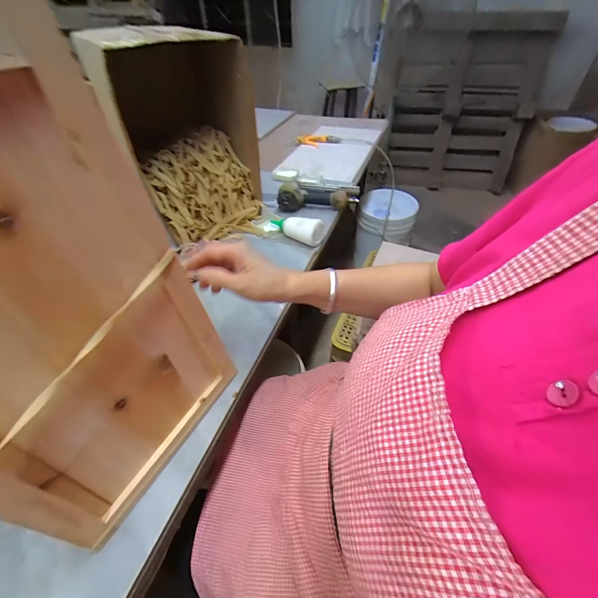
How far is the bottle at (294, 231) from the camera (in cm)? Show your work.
Edges: (270, 221), (325, 227)
Physical size ≈ 13.9 cm
Size in pixels = √((325 - 270)² + (227 - 221)²) = 55 px
Focal length ≈ 290 px
Distance from the camera = focal length · physical size / size in pixels = 290 · 13.9 / 55 = 73.3 cm
